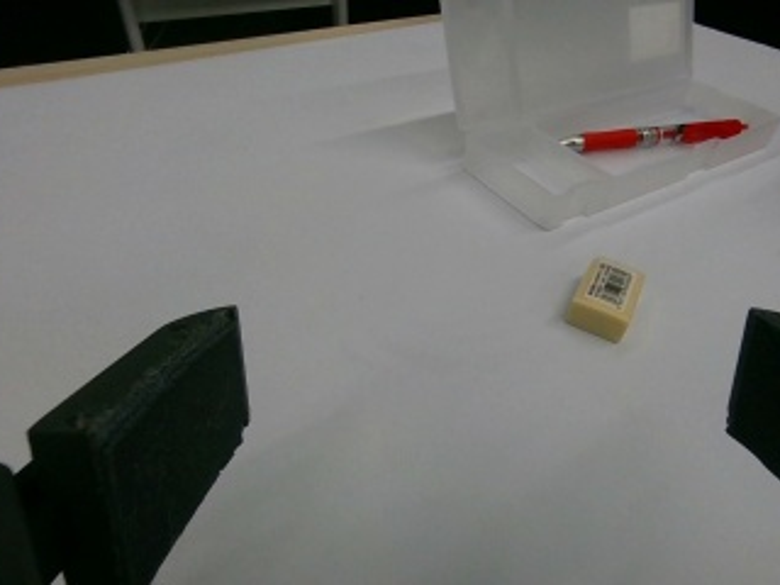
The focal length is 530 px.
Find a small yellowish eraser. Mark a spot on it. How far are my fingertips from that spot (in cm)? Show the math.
Where the fingertips would meet: at (486, 327), depth ~ 11.4 cm
Small yellowish eraser: at (600, 310), depth ~ 20.1 cm
Forward = object depth - fingertip depth = 20.1 - 11.4 = 8.7 cm
Right of the fingertips ~ 5.1 cm
Down from the fingertips ~ -0.1 cm
Distance = sqrt(forward**2 + right**2 + down**2) = sqrt(8.7**2 + 5.1**2 + (-0.1)**2) = 10.1 cm
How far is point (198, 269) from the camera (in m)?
0.222
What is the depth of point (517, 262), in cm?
24.0
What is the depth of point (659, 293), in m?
0.231
